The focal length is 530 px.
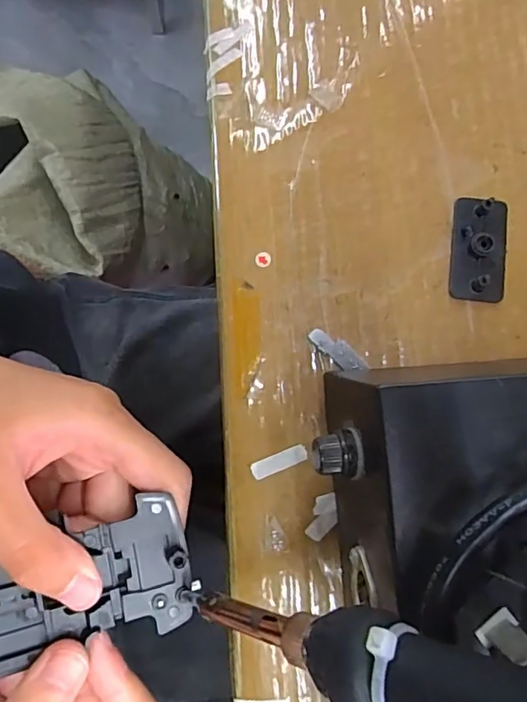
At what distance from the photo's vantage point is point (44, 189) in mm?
692

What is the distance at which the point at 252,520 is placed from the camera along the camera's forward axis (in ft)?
0.624

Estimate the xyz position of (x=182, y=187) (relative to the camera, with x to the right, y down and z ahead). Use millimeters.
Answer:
(-129, -262, 856)

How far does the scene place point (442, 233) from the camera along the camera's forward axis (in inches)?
8.18

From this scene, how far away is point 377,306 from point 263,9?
137 mm

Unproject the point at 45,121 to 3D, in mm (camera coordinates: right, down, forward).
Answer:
(-268, -283, 658)

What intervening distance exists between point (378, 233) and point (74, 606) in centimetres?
16.9

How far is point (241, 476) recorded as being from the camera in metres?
0.193

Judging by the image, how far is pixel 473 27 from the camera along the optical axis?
8.79 inches

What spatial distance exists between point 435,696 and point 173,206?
0.801 meters

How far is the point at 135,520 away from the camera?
0.182 metres

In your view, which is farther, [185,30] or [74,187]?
[185,30]

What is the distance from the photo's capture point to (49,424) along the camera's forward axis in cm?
17.2

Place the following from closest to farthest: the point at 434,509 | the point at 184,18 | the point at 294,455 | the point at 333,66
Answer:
the point at 434,509
the point at 294,455
the point at 333,66
the point at 184,18

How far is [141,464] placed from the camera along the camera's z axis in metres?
0.184

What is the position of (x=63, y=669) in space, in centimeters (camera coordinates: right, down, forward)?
(-6.3, 10.0, 16.8)

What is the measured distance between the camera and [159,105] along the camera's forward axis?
3.677 ft

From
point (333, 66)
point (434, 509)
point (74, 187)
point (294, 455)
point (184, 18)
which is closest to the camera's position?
point (434, 509)

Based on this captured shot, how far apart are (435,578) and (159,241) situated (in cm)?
74.2

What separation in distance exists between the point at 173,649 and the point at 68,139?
0.589 m

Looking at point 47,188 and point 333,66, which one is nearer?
point 333,66

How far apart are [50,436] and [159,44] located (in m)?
1.154

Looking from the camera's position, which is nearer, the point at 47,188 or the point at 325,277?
the point at 325,277
